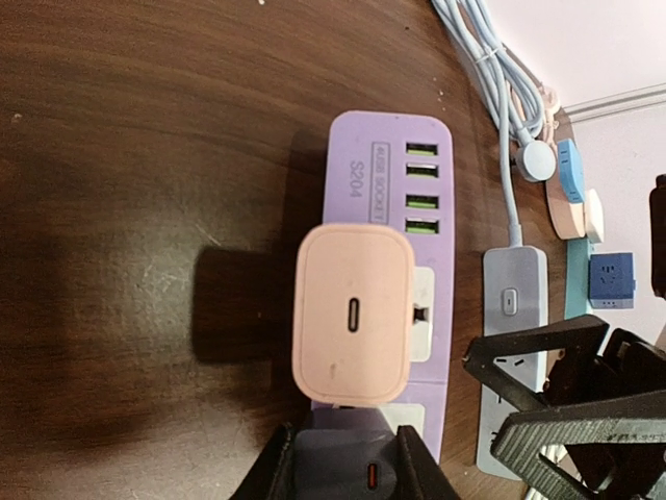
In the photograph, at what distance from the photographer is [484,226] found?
9.80 inches

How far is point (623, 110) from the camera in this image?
18.82 inches

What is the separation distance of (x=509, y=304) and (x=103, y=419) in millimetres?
237

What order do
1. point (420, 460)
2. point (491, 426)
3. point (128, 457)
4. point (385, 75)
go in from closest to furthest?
1. point (420, 460)
2. point (128, 457)
3. point (385, 75)
4. point (491, 426)

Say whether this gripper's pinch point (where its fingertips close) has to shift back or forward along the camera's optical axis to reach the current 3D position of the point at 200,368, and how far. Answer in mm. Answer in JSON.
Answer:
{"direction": "forward", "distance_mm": 23}

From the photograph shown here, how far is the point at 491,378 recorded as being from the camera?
0.15 m

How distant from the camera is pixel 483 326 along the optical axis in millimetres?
239

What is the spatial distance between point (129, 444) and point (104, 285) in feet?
0.18

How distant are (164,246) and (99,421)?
66 millimetres

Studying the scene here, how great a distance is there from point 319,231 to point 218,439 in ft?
0.29

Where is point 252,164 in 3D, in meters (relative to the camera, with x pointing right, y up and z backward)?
(-0.036, 0.039, -0.134)

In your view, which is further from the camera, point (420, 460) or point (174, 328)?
point (174, 328)

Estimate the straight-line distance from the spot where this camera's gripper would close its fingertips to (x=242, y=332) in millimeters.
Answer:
58

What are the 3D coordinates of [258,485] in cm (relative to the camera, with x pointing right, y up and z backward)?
(-1.7, -4.7, -6.2)

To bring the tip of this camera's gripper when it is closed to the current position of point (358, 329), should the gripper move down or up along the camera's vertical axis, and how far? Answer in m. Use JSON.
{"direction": "up", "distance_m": 0.035}

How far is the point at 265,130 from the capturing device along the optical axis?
13.9cm

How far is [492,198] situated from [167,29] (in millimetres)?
251

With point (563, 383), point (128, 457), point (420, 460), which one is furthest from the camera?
point (563, 383)

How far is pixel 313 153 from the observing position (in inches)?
6.06

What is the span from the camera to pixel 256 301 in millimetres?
132

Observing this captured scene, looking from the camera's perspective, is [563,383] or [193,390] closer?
[193,390]

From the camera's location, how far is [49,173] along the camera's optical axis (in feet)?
0.28

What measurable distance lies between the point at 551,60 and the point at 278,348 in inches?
21.75

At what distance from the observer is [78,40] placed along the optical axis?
8.8 cm

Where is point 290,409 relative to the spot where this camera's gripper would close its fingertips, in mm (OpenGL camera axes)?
(-23, -10, -45)

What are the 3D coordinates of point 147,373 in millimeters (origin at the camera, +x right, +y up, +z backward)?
(-67, -39, -103)

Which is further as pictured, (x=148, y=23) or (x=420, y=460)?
(x=148, y=23)
